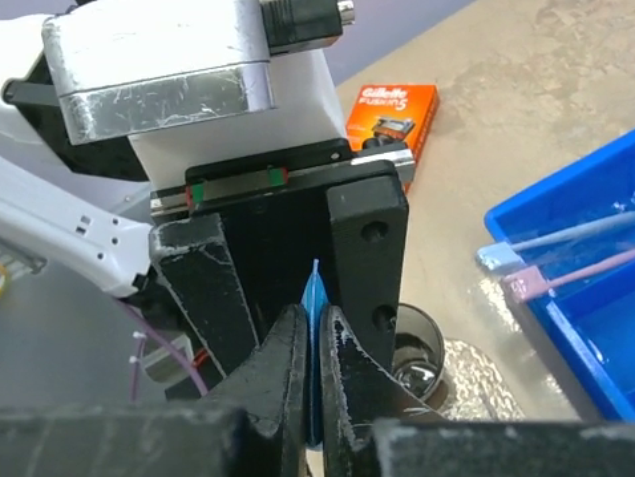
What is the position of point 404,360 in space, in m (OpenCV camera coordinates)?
(0.076, 0.107, 0.454)

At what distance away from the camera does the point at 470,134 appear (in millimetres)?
601

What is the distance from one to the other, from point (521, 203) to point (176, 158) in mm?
357

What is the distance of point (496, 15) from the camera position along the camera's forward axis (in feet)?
2.236

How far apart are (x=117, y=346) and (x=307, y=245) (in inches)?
21.51

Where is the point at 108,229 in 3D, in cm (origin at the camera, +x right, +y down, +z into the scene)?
(-18.3, -0.8, 45.8)

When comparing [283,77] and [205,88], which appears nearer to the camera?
[205,88]

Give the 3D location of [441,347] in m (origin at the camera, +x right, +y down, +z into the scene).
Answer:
(0.089, 0.078, 0.373)

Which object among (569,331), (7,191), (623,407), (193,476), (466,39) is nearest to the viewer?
(193,476)

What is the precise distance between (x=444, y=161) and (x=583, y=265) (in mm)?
206

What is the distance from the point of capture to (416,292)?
528 millimetres

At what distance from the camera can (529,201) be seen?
1.439 feet

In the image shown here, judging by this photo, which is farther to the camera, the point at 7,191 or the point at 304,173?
the point at 7,191

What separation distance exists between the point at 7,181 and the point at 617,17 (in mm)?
656

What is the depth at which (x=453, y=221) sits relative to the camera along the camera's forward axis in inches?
21.76

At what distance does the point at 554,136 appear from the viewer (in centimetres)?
55.7

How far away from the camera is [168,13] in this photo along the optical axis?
0.097 m

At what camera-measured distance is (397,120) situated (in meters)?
0.626

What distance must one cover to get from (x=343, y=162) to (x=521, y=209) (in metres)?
0.334

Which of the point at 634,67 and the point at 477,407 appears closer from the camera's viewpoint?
the point at 477,407

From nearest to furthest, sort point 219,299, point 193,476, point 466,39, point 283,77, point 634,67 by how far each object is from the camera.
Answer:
point 193,476 → point 283,77 → point 219,299 → point 634,67 → point 466,39

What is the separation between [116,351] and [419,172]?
16.69 inches

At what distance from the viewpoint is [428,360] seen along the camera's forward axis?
1.424 ft
